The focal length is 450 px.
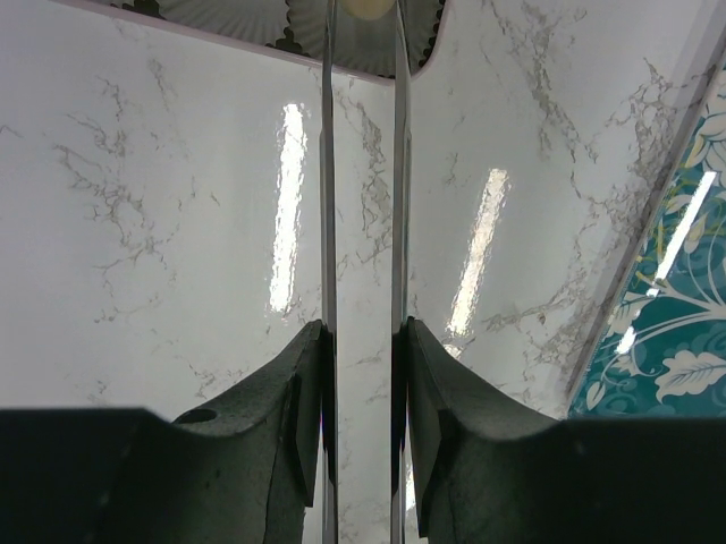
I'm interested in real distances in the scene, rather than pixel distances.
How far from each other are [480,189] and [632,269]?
10.6 cm

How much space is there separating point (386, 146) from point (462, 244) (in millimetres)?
75

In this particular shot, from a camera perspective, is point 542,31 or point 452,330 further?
point 452,330

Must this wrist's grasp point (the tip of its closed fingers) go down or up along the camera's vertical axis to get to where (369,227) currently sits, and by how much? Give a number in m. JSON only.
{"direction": "up", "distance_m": 0.046}

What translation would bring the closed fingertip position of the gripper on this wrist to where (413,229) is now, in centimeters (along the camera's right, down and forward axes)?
(2.8, -4.5, 11.9)

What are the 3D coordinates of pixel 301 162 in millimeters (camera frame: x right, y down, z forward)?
(-39, -63, 251)

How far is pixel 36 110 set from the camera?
0.238m

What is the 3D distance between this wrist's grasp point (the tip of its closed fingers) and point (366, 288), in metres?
0.137

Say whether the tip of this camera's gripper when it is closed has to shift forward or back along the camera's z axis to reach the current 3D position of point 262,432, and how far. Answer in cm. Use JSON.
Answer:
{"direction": "back", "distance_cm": 8.6}

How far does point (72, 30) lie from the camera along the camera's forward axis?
0.222 metres

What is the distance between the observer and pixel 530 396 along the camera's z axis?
0.324 metres

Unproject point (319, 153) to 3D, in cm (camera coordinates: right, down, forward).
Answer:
(-2.8, -6.7, 24.9)

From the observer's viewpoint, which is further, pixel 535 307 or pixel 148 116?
pixel 535 307

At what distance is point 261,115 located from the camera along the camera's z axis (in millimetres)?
240

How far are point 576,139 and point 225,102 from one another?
195mm

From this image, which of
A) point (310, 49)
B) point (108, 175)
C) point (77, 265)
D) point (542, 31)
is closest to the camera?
point (310, 49)

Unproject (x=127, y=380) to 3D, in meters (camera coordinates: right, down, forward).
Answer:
(-0.172, 0.076, 0.314)

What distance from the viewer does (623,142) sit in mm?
248

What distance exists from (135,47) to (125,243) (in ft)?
0.365

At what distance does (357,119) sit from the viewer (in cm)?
24.2

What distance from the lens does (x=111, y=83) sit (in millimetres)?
233

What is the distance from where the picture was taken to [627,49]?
0.749 ft

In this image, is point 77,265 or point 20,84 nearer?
point 20,84

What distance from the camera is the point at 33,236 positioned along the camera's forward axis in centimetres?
26.8

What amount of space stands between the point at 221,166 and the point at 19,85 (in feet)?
0.360

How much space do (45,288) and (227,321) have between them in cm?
11.7

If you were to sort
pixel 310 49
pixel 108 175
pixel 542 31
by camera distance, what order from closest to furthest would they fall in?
1. pixel 310 49
2. pixel 542 31
3. pixel 108 175
